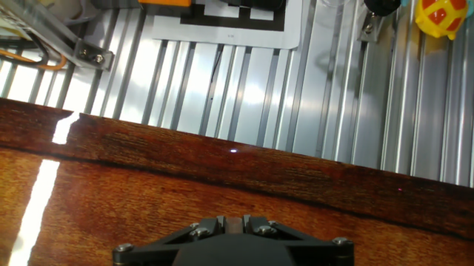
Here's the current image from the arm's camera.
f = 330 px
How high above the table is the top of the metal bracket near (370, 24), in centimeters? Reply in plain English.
The top of the metal bracket near (370, 24) is 2.2 centimeters above the table.
